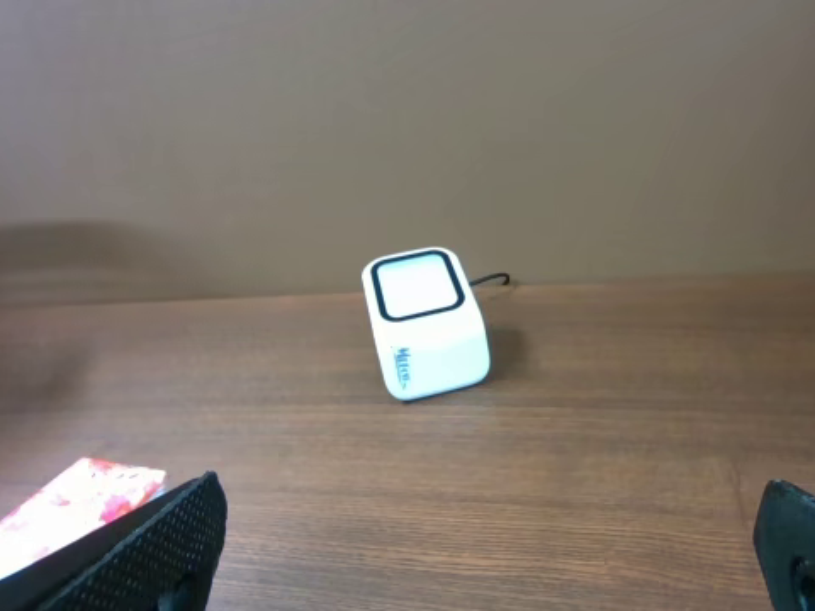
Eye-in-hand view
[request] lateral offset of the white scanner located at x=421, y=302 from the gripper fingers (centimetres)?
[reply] 6.0 centimeters to the left.
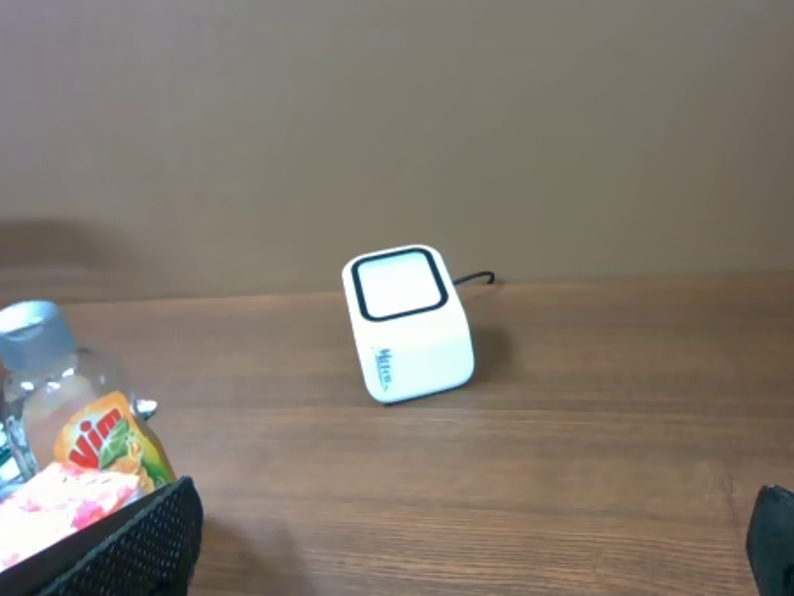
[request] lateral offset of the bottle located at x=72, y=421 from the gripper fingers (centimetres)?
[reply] 20.5 centimeters to the left.
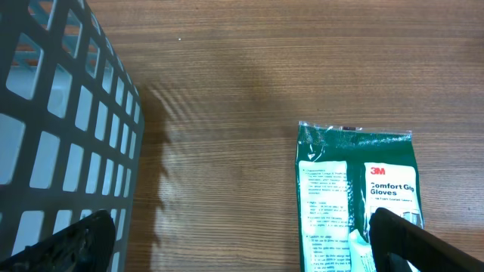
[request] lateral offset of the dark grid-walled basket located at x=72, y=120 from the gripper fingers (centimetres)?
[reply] 9.9 centimeters to the left.
